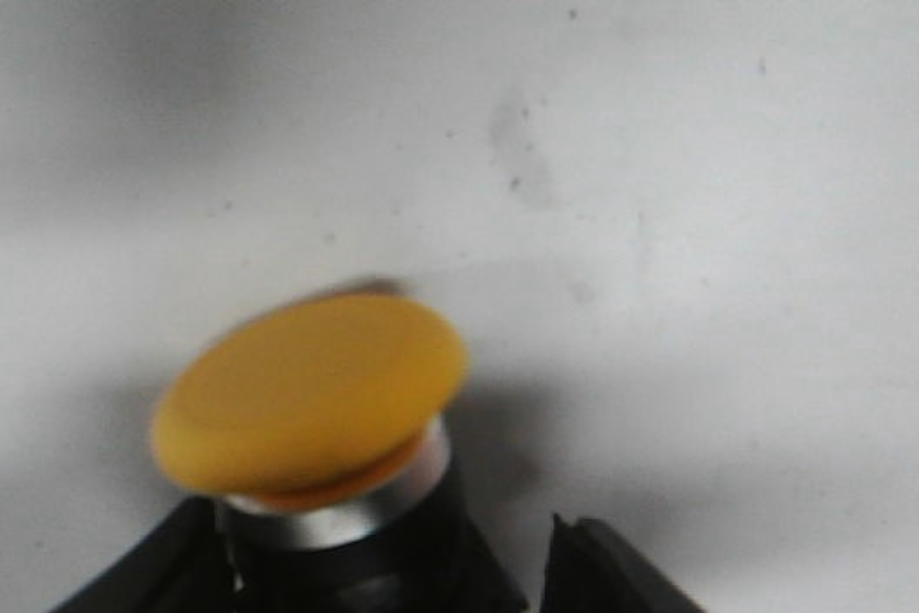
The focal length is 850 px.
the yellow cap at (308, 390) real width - 39mm
